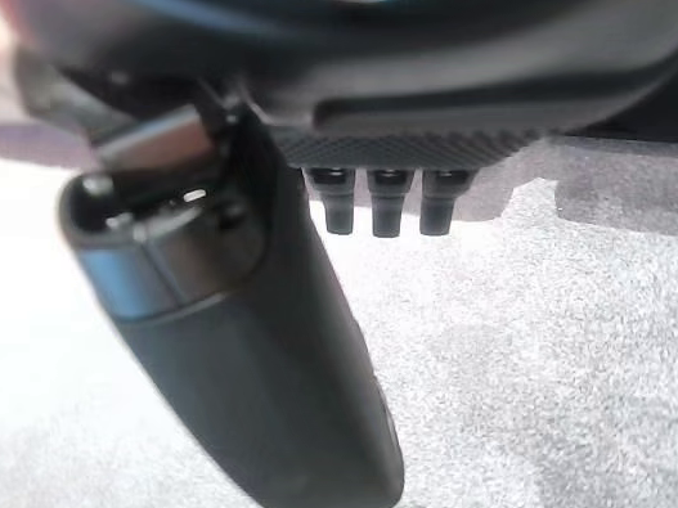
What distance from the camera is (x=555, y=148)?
24.44 inches

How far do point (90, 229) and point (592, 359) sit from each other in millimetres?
555

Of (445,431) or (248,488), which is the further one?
(445,431)

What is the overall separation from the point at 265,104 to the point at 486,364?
532 millimetres

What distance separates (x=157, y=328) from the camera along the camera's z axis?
67 millimetres

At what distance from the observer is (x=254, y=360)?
0.073 m

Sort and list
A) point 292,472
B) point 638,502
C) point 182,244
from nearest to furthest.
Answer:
point 182,244 → point 292,472 → point 638,502

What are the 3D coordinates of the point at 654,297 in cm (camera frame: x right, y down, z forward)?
(39.4, 5.5, 46.7)

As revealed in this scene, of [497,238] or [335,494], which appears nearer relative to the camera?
[335,494]

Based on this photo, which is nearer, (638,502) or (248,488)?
(248,488)

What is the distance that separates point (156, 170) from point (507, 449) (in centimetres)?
53.0

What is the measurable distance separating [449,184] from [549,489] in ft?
1.429

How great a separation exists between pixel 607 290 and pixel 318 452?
0.541 meters

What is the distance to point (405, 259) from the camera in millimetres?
645

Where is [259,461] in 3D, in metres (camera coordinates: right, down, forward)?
(-0.017, 0.045, 0.085)

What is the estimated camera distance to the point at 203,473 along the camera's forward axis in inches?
24.47

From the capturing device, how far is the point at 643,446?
41.0 cm

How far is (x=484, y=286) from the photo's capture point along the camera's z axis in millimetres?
567

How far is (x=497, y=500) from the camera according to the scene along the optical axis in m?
0.446

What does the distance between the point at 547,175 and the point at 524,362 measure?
300mm

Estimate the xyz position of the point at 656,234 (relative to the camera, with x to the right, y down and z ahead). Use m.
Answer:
(0.421, -0.026, 0.498)

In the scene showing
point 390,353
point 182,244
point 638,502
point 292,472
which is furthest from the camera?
point 390,353

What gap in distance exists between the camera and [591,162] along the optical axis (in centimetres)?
58.3
